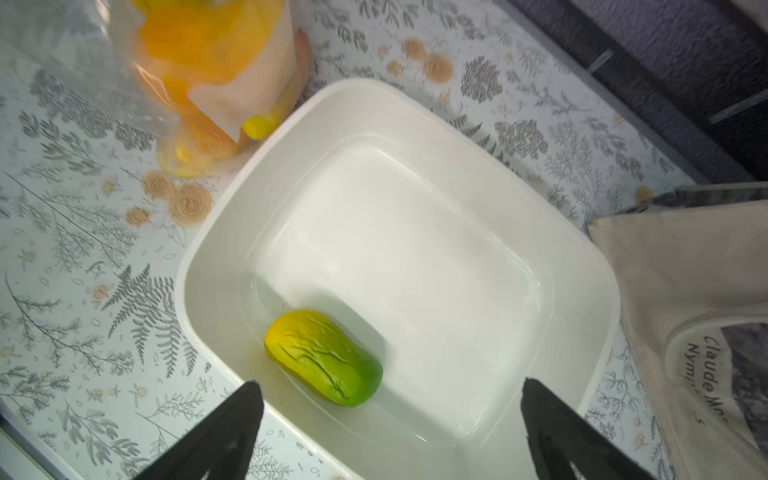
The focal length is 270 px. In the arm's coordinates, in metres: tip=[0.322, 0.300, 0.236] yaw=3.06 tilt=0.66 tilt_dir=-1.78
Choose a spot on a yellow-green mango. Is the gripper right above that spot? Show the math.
Yellow-green mango: at (325, 357)
Going straight down, the gripper lands at: (370, 328)
Offset right in the image ~ -0.044 m
Offset up in the image ~ -0.020 m
Image right, in the arm's axes = (cos(yaw), sin(yaw)) = (cos(3.06), sin(3.06)) = (-0.997, 0.082)
Image up, in the arm's axes = (-sin(yaw), cos(yaw)) = (-0.082, -0.997)
Move = offset right * image right + offset up * image up = -0.044 * (-0.997, 0.082) + (-0.020) * (-0.082, -0.997) = (0.046, 0.016) m
New position = tip + move = (0.322, 0.300) + (0.046, 0.016) = (0.368, 0.316) m
Distance to move = sqrt(0.046**2 + 0.016**2) = 0.049 m
Lined up (within 0.02 m)? 0.049 >= 0.02, so no
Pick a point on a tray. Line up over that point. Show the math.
Tray: at (416, 240)
Going straight down, the gripper lands at: (370, 328)
Offset right in the image ~ 0.054 m
Offset up in the image ~ 0.097 m
Image right, in the arm's axes = (cos(yaw), sin(yaw)) = (cos(3.06), sin(3.06)) = (-0.997, 0.082)
Image up, in the arm's axes = (-sin(yaw), cos(yaw)) = (-0.082, -0.997)
Move = offset right * image right + offset up * image up = 0.054 * (-0.997, 0.082) + 0.097 * (-0.082, -0.997) = (-0.062, -0.092) m
New position = tip + move = (0.322, 0.300) + (-0.062, -0.092) = (0.260, 0.208) m
Distance to move = sqrt((-0.062)**2 + (-0.092)**2) = 0.111 m
Lined up already (within 0.02 m)? 0.111 >= 0.02, so no
